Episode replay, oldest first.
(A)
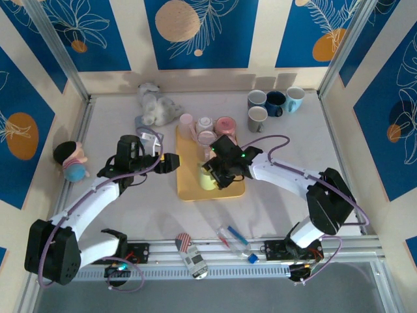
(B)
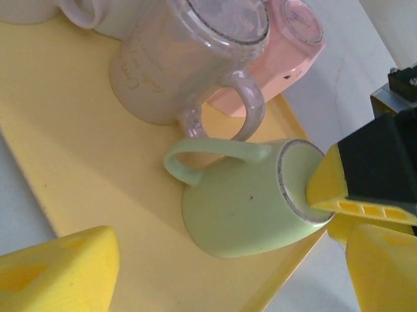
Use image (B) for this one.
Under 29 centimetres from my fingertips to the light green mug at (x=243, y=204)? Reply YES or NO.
YES.
